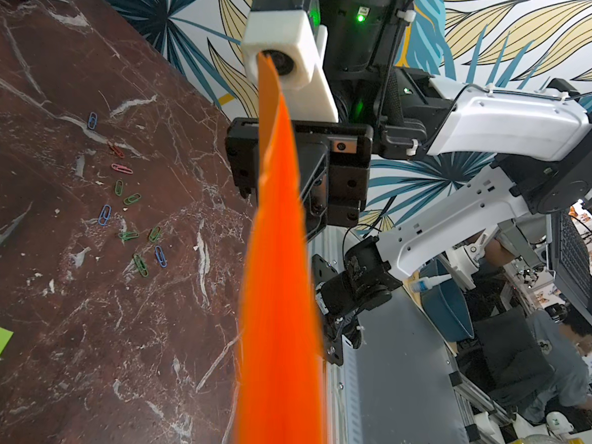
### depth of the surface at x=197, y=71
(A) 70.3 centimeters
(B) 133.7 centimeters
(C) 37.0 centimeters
A

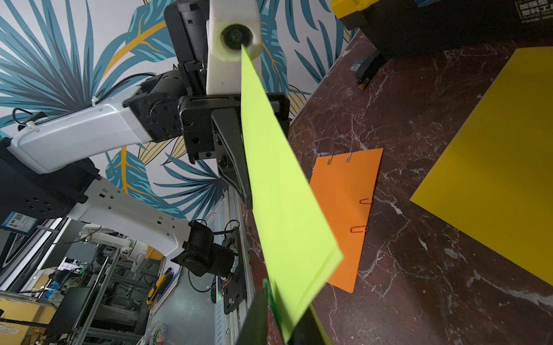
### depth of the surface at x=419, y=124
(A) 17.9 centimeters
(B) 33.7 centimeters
B

